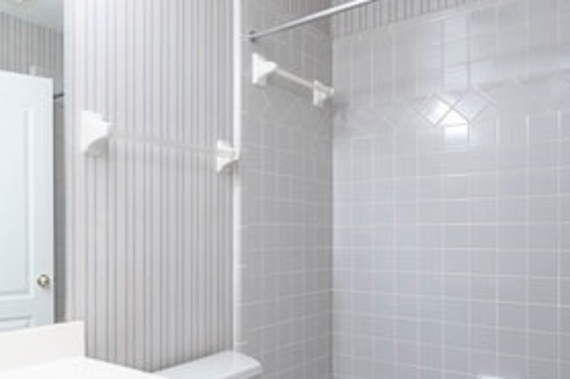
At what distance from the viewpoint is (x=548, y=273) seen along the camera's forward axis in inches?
81.9

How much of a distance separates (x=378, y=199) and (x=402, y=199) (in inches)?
4.3

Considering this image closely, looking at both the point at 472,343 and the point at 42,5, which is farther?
the point at 472,343

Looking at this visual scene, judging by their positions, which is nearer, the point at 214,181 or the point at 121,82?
the point at 121,82

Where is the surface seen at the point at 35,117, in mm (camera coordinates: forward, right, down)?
(1292, -653, -183)

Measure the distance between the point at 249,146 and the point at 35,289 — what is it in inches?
38.3

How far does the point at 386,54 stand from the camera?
8.04 ft

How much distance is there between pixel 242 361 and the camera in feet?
5.41

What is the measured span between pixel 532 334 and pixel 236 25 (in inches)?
64.0

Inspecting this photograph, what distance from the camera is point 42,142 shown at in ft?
4.26

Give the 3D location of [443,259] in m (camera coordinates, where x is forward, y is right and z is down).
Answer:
(2.26, 0.64, 0.31)

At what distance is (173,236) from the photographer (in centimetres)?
162

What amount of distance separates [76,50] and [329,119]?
1.39 metres

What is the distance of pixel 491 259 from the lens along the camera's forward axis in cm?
218

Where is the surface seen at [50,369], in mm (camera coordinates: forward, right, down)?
(1137, -563, 431)

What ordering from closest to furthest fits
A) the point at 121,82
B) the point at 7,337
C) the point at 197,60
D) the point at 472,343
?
1. the point at 7,337
2. the point at 121,82
3. the point at 197,60
4. the point at 472,343

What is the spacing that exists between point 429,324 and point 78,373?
1.59 m

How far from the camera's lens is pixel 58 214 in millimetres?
1299

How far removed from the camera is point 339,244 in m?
2.49

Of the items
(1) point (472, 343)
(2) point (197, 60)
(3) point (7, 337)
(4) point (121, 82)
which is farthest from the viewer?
(1) point (472, 343)

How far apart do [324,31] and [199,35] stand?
0.91 metres

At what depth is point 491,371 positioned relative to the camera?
2133 millimetres

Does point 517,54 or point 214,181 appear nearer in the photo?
point 214,181
